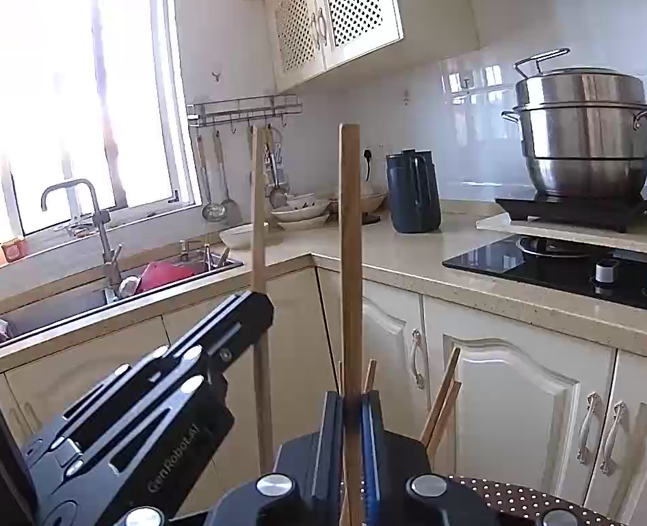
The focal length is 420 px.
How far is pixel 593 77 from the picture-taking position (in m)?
0.587

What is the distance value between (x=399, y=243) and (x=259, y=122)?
2.828 ft

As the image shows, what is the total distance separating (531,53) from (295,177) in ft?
3.427

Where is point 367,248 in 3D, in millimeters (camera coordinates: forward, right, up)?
(1093, 114, 39)

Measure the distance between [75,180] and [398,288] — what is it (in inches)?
41.07

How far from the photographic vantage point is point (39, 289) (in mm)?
1239

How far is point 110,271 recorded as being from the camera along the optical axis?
1259 millimetres

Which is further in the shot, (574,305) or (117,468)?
(574,305)

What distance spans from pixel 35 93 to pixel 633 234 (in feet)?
6.084

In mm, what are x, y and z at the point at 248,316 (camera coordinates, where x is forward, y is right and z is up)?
(176, -32, -22)

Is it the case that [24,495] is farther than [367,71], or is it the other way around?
[367,71]

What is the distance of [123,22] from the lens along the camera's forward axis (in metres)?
1.366

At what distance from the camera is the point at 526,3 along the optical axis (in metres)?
0.942

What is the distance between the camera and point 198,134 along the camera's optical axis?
4.936ft

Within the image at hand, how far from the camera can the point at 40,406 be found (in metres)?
0.799

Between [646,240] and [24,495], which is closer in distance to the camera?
[24,495]

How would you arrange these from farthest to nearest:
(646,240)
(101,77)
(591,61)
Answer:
(101,77), (591,61), (646,240)

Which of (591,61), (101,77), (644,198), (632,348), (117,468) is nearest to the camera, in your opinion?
(117,468)

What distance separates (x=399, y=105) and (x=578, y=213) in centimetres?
104.7

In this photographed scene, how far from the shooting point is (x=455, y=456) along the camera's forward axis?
2.774 ft

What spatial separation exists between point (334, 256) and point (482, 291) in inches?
18.22

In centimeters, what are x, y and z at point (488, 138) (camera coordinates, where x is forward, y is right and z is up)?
(124.9, 52.6, 41.3)

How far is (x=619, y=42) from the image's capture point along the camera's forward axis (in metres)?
0.757
